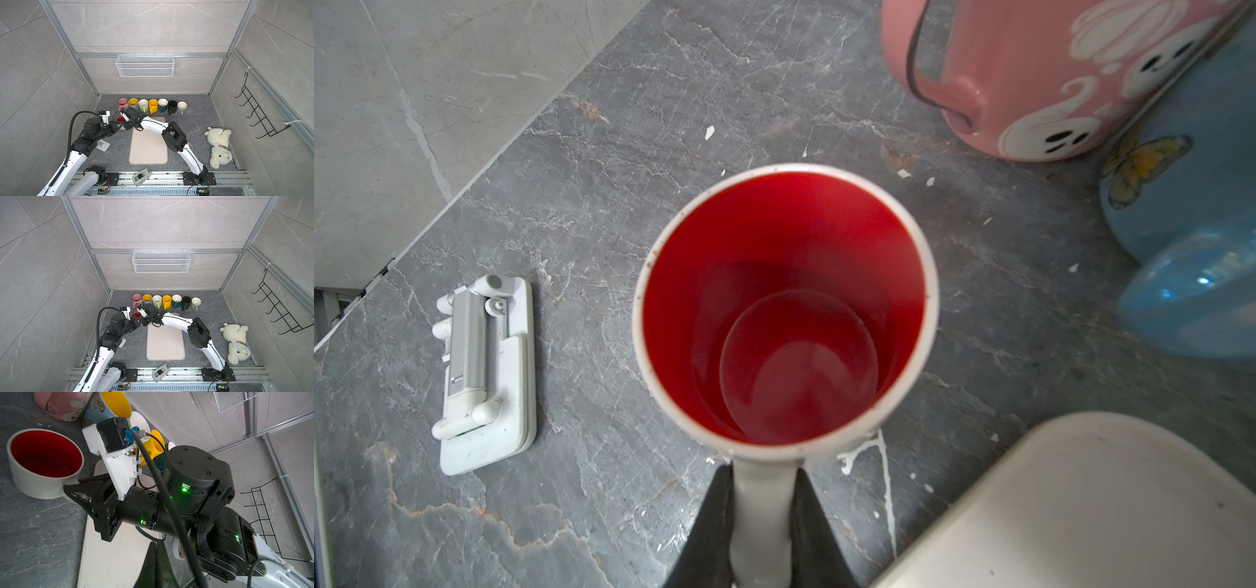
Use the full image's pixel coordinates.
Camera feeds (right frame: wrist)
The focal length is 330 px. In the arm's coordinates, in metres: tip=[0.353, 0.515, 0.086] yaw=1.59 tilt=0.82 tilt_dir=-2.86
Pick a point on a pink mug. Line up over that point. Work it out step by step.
Pink mug: at (1027, 77)
Spot straight below the gripper: (759, 482)
Error right in the picture: about 0.099 m
Error up in the picture: about 0.128 m
Picture right, in the arm's axes = (cos(yaw), sin(yaw)) = (cos(1.59), sin(1.59)) = (-0.019, 1.000)
Picture up, in the arm's axes = (-sin(yaw), cos(yaw)) = (-1.000, -0.019)
Move = error right * picture right + error up * picture up = 0.099 * (-0.019, 1.000) + 0.128 * (-1.000, -0.019) = (-0.130, 0.097) m
New position = tip + move = (0.353, 0.515) + (-0.130, 0.097) = (0.223, 0.612) m
Distance to move = sqrt((-0.130)^2 + 0.097^2) = 0.162 m
Already lined up (within 0.02 m)? 0.162 >= 0.02, so no
